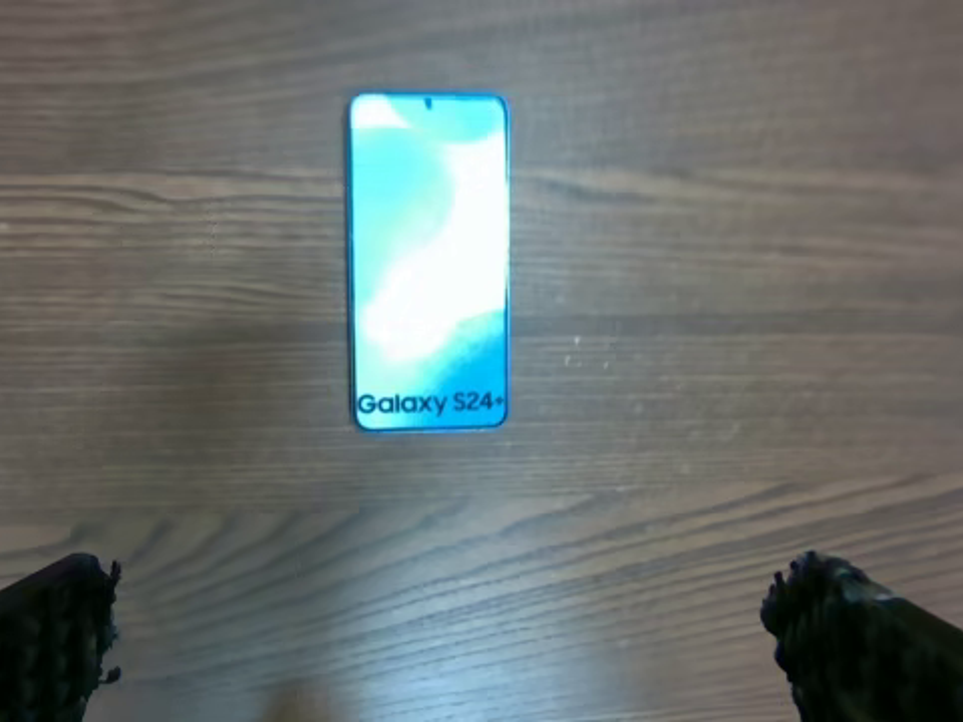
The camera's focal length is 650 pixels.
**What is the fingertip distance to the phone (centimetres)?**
23.6 cm.

